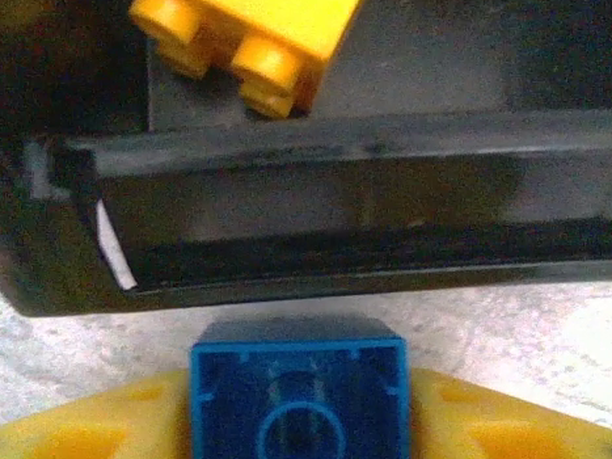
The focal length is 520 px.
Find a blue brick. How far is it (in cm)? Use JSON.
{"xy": [302, 432], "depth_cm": 8.3}
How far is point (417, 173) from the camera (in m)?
0.05
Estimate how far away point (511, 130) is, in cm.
5.5
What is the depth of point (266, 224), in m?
0.06
